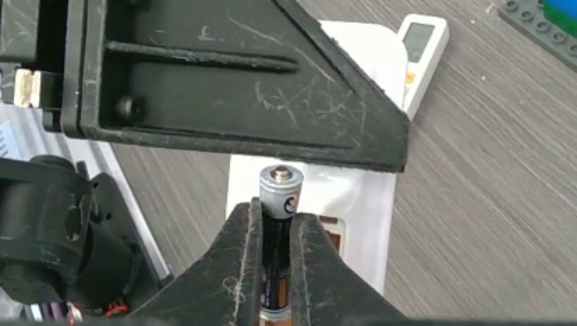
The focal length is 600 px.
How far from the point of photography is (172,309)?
84mm

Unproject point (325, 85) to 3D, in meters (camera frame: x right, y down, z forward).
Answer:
(0.010, -0.020, 0.156)

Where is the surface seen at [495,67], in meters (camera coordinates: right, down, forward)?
(0.158, -0.073, 0.458)

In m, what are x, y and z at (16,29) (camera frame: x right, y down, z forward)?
(-0.067, -0.033, 0.147)

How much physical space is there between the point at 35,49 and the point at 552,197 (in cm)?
35.0

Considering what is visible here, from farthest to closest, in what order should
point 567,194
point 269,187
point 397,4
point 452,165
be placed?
point 397,4
point 452,165
point 567,194
point 269,187

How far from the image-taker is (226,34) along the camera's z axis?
15.8cm

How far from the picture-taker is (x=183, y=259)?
490mm

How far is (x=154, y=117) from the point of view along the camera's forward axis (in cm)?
16.2

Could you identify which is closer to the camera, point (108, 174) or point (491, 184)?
point (491, 184)

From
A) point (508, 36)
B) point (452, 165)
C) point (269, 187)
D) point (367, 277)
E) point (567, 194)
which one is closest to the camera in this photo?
point (269, 187)

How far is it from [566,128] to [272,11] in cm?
32.6

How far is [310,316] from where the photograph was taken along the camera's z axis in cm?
8.2

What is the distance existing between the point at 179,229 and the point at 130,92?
357 millimetres

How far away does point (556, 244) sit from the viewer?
0.39m

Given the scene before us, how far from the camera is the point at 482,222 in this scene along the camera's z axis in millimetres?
409

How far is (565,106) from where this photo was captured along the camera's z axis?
42.3 cm

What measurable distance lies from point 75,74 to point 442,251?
0.32 meters

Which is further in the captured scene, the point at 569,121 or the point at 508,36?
the point at 508,36

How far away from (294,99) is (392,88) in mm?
30

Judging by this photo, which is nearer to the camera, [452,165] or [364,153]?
[364,153]

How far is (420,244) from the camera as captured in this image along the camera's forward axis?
0.42 meters

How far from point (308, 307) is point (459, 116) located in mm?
390
